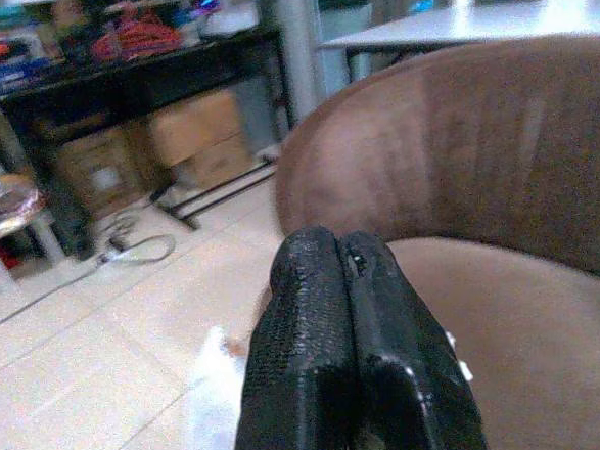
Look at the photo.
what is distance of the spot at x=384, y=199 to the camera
approximately 0.828 metres

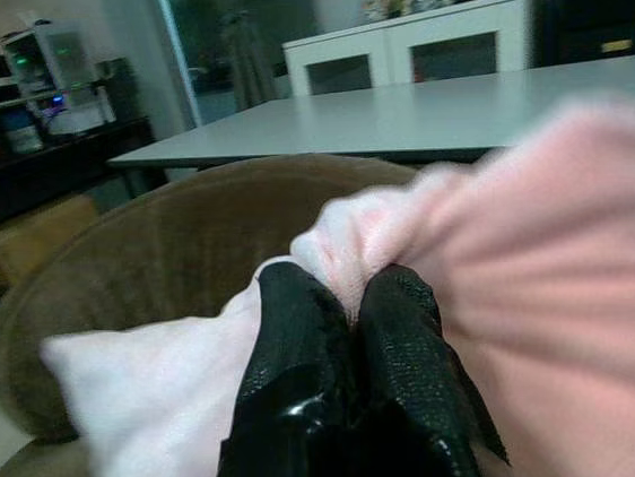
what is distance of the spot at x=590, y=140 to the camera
approximately 0.099 metres

